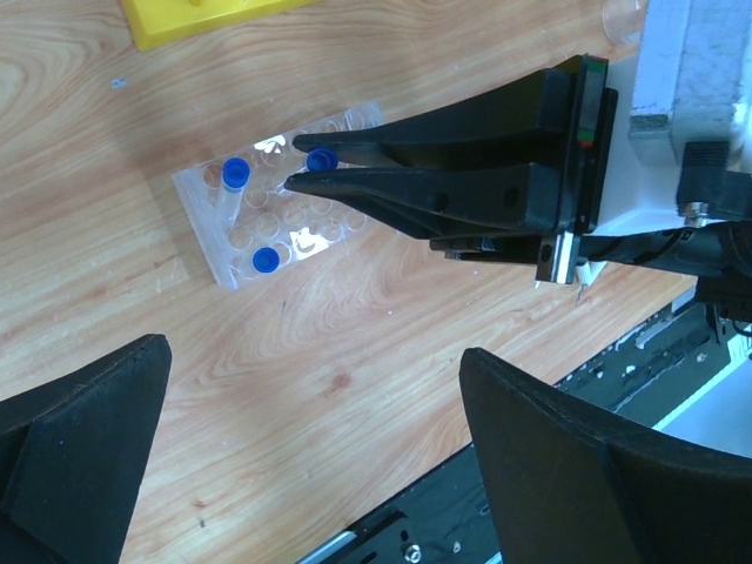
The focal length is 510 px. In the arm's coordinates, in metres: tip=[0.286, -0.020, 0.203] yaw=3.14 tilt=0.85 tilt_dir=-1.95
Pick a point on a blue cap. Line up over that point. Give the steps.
Blue cap: at (234, 167)
Spot straight below the gripper: (201, 286)
Gap right in the picture: about 0.002 m
Gap up in the picture: about 0.066 m
Picture right, in the arm's axes = (cos(yaw), sin(yaw)) = (cos(3.14), sin(3.14)) = (-1.000, 0.002)
Picture up, in the arm's axes = (-sin(yaw), cos(yaw)) = (-0.002, -1.000)
Move = gap right * picture right + gap up * picture up = 0.002 * (-1.000, 0.002) + 0.066 * (-0.002, -1.000) = (-0.002, -0.066) m
Goal = tip + move = (0.286, -0.020) + (-0.002, -0.066) = (0.284, -0.086) m
Distance to move = sqrt((-0.002)^2 + (-0.066)^2) = 0.066 m
Lined up already (within 0.02 m)? 0.066 >= 0.02, so no
